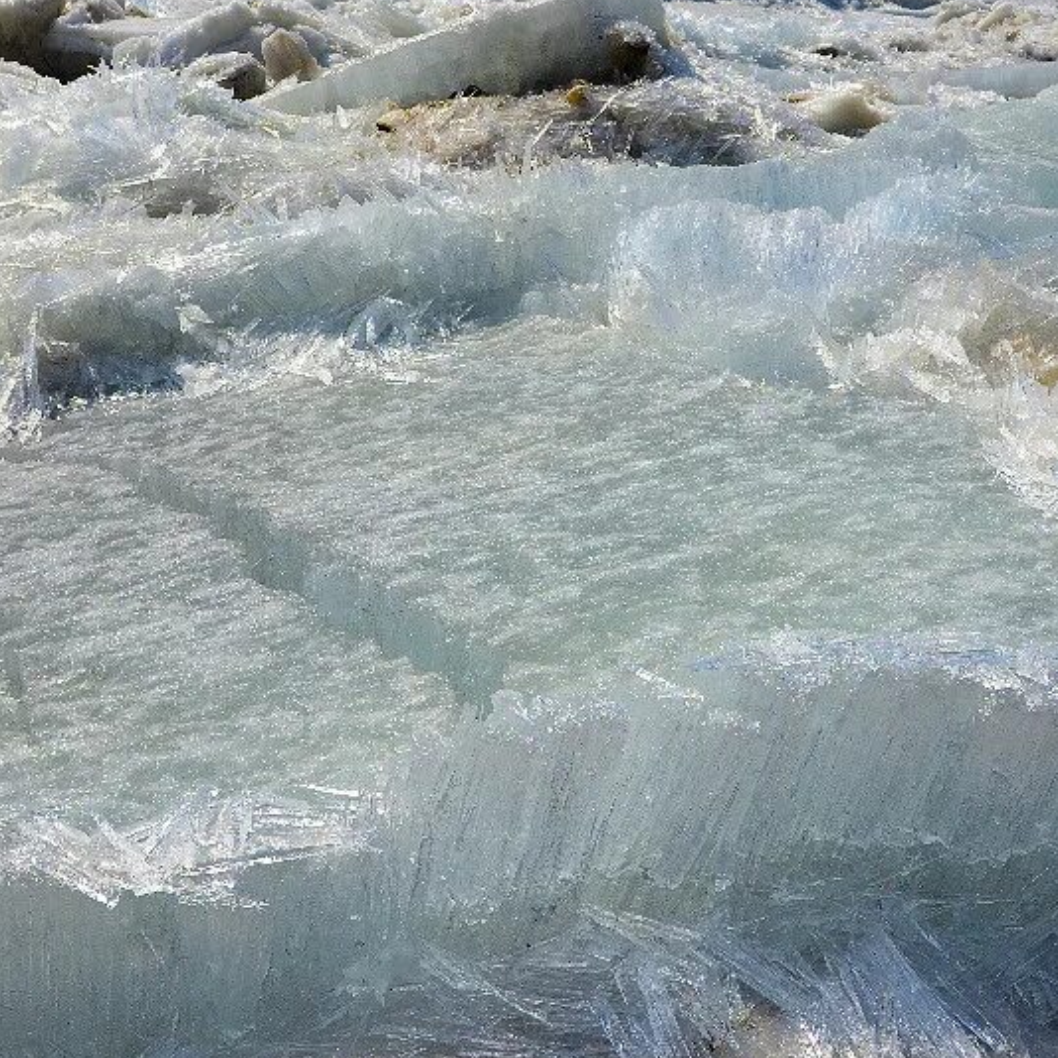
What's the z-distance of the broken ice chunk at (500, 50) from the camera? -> 180.1 inches or so.
